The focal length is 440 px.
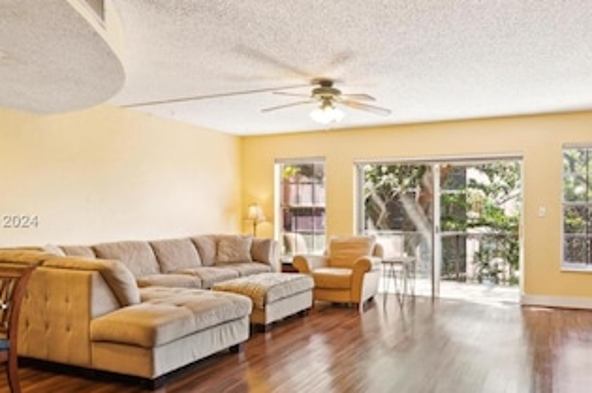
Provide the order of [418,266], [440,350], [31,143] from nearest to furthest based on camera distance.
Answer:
[440,350], [31,143], [418,266]

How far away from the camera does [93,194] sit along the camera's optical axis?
19.3 ft

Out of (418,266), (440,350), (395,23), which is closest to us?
(395,23)

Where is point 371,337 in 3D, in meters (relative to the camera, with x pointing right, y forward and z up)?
(0.79, 4.22, -1.39)

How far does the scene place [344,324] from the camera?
4807 millimetres

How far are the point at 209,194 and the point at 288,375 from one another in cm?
446

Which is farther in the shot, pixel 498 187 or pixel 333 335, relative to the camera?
pixel 498 187

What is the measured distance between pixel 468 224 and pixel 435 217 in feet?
1.69

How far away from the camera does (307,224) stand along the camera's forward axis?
7.50m

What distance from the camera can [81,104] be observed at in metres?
4.79

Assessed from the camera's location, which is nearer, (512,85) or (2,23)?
(2,23)

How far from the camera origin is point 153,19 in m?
3.28

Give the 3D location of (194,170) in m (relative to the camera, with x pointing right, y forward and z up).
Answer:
(-1.36, 7.20, 0.37)

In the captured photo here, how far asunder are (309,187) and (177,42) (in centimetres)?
409

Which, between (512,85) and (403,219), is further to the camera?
(403,219)

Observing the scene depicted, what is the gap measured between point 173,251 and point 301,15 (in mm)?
3993

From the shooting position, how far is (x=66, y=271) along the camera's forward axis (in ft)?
12.3

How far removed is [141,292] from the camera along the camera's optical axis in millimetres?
4176

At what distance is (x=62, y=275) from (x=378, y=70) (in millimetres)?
2989

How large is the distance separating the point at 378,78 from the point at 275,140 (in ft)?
11.9

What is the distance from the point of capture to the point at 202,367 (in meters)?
3.68

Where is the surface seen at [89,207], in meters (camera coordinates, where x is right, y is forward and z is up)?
(-2.24, 5.84, -0.16)

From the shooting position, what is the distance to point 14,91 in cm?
435
